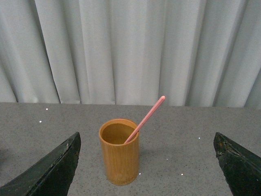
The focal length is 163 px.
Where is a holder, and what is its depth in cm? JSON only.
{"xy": [119, 152], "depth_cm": 30.1}
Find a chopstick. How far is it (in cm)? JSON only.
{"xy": [146, 118], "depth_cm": 30.0}
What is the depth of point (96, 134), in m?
0.49
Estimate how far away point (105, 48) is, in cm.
52.4
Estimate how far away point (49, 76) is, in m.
0.58
